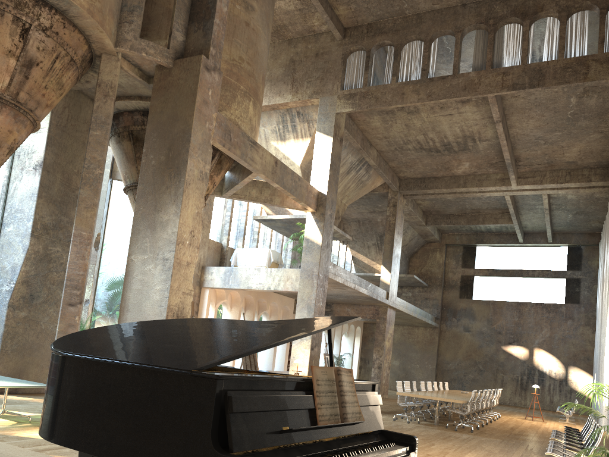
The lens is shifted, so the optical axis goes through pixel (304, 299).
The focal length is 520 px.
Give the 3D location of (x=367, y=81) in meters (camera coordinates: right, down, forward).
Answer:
(1.86, -6.46, 15.53)

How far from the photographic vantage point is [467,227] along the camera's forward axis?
28.7 m

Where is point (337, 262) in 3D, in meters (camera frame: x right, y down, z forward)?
(1.75, -1.93, 27.69)

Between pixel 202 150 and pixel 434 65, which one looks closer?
pixel 202 150

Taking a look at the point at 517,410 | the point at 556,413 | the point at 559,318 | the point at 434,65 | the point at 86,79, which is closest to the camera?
the point at 86,79

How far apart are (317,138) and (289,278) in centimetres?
438

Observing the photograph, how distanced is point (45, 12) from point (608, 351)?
17462 mm

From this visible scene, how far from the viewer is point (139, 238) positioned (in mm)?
9299

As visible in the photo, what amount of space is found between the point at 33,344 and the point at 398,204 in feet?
52.1

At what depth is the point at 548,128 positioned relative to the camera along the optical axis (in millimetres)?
16578

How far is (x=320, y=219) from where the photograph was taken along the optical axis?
612 inches

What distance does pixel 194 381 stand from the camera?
1693 millimetres

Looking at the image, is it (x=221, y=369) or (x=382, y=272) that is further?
(x=382, y=272)

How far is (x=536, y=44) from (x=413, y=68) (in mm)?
7090

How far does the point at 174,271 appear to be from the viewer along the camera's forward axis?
8.89 metres

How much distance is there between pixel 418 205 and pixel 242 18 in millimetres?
15547

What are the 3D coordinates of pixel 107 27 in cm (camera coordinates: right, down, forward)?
(-330, -455, 874)

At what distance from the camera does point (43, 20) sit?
8.13 m

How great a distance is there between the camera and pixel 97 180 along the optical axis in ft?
30.0

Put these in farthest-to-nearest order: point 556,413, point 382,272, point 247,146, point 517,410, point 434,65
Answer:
point 556,413, point 517,410, point 382,272, point 434,65, point 247,146

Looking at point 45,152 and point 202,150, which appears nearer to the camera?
point 202,150

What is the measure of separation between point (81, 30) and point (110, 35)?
457mm

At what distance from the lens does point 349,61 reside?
1627 centimetres
